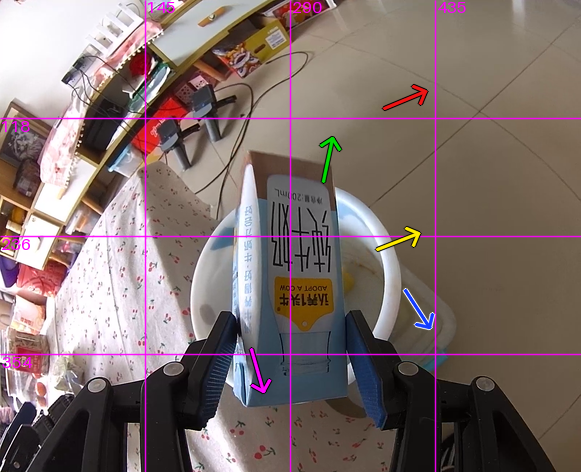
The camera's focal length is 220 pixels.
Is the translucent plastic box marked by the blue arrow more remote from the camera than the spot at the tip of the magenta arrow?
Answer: yes
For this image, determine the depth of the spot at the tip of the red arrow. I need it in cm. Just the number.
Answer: 56.3
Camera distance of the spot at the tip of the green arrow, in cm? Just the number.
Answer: 64.2
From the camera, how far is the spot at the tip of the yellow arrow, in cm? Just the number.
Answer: 47.1
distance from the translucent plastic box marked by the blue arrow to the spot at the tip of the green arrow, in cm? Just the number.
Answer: 52.1
